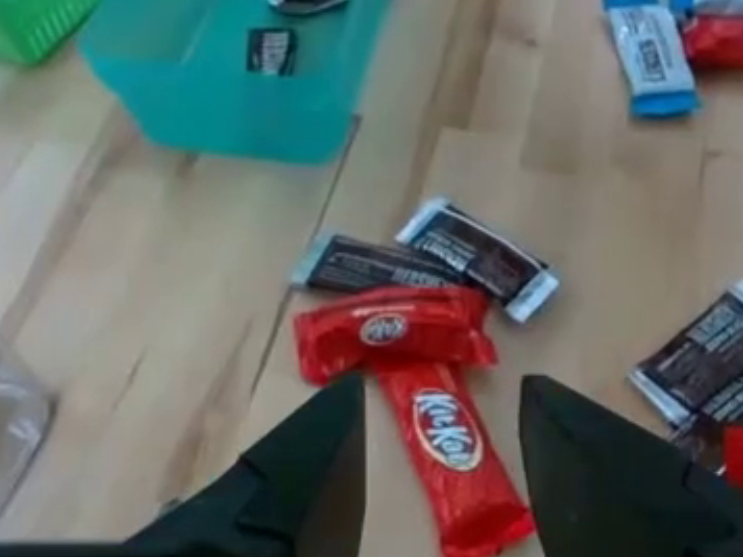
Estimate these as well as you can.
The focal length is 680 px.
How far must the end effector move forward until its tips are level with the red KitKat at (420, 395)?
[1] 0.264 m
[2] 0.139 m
2
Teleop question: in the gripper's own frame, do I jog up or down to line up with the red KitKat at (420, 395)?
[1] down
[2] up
1
